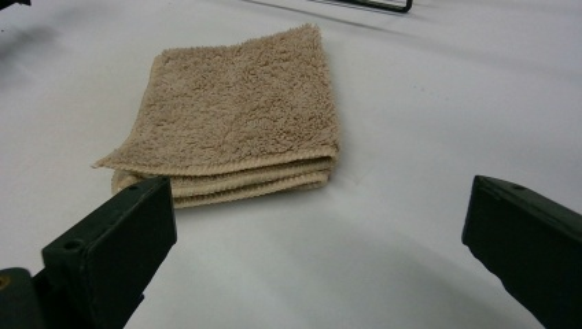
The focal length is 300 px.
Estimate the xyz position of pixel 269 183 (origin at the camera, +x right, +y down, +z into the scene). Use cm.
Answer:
(-1.1, 1.0, 15.2)

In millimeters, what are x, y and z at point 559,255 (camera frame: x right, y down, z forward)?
(56, 19, 62)

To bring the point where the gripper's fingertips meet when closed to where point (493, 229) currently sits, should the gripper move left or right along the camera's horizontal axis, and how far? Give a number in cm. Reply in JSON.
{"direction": "right", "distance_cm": 4.5}

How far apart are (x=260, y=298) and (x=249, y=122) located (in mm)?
92

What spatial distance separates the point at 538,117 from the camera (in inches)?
5.89

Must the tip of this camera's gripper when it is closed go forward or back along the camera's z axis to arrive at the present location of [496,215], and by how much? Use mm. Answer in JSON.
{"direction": "back", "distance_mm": 36}

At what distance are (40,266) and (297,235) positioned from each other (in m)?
0.14

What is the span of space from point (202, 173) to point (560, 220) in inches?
5.31

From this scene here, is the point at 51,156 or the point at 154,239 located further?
the point at 51,156

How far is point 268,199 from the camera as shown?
15.6cm

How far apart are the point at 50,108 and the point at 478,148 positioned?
12.95 inches

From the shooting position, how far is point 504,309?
107 mm

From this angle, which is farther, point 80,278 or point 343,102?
point 343,102

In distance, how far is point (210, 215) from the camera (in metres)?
0.16

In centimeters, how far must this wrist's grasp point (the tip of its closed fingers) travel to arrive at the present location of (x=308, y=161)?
3.7

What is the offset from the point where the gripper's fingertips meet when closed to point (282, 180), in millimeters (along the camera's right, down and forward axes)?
(-13, 2, 39)

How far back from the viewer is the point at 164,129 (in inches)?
7.19

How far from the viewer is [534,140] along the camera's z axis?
142 mm

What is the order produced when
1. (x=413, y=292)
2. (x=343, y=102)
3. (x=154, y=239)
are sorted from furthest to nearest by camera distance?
(x=343, y=102)
(x=413, y=292)
(x=154, y=239)

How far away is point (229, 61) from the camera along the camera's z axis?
21.1cm

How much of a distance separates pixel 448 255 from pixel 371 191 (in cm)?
4.3

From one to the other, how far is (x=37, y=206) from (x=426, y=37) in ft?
0.93

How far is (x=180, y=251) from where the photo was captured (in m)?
0.15

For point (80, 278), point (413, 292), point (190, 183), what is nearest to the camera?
point (80, 278)

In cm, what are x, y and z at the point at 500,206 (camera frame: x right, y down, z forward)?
(5.3, 1.1, 7.5)

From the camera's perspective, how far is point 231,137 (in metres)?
0.17

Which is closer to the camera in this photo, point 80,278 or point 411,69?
point 80,278
